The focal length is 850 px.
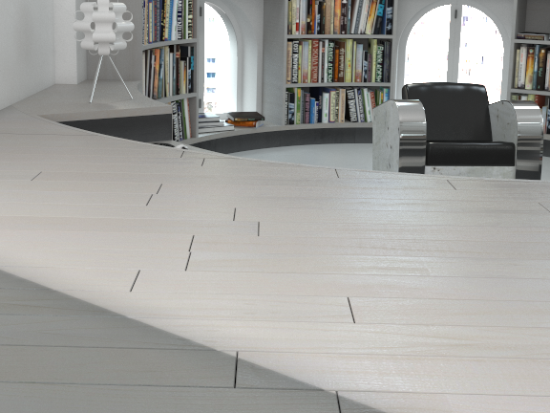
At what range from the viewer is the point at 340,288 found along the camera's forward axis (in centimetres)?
173

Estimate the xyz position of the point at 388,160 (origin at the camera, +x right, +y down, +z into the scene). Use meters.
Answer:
(0.66, -0.27, 4.96)

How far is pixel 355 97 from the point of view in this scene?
7.02 meters

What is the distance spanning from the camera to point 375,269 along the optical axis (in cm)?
185

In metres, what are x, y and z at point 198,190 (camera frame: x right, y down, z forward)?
(-0.23, -0.05, 2.49)

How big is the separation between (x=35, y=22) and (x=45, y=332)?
10.9 feet

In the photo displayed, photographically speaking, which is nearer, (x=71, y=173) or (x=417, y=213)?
(x=417, y=213)

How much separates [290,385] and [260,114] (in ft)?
18.3

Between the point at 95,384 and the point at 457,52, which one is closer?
the point at 95,384

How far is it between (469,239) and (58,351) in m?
1.08

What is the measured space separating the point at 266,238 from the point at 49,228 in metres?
0.54

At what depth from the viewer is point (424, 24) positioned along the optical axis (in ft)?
101

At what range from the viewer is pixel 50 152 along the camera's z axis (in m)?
2.98

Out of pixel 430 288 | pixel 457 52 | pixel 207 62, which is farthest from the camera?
pixel 207 62

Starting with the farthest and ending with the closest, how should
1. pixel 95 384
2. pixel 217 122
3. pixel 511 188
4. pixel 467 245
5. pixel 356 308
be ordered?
pixel 217 122 → pixel 511 188 → pixel 467 245 → pixel 356 308 → pixel 95 384

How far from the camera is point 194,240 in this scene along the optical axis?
6.62ft

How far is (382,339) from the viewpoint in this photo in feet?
4.90

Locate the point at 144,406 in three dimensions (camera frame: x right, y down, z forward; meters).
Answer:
(-0.19, 0.29, 1.24)

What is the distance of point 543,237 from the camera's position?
212 cm

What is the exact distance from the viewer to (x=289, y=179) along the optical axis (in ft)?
8.74

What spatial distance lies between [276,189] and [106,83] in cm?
275

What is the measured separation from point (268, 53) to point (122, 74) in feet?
6.42

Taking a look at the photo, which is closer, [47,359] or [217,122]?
[47,359]
